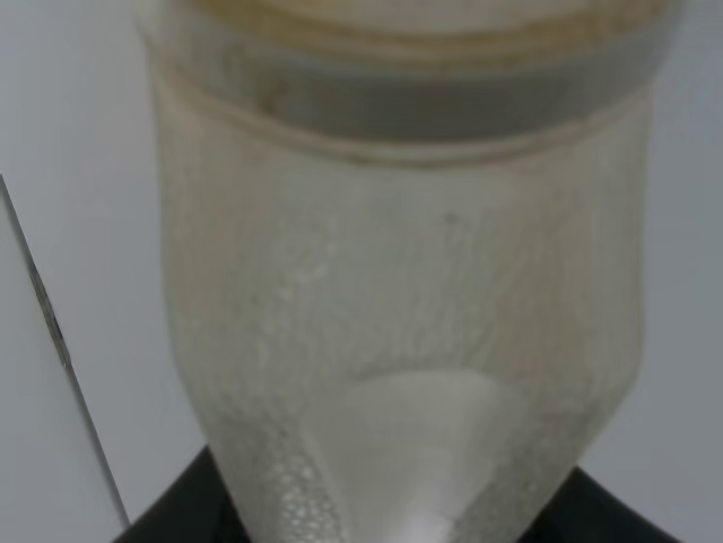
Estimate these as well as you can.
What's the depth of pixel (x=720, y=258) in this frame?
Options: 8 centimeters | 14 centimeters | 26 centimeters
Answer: 26 centimeters
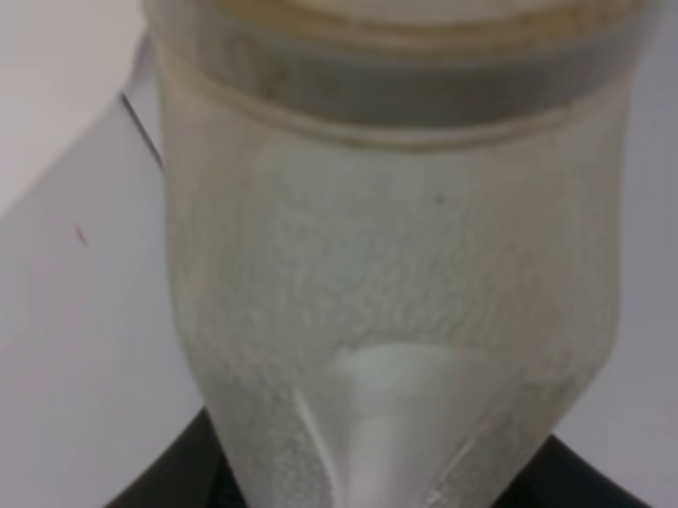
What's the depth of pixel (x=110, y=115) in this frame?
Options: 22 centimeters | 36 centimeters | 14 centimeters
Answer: 36 centimeters
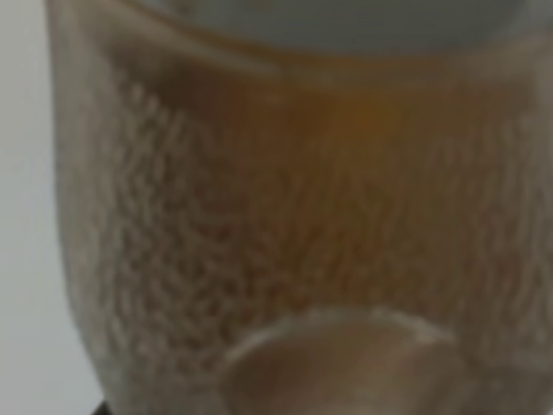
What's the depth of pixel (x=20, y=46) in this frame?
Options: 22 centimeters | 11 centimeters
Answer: 22 centimeters
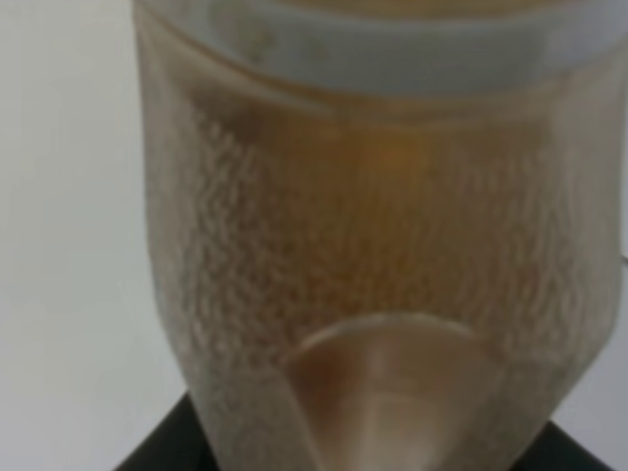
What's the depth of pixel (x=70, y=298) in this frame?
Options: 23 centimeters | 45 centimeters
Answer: 23 centimeters
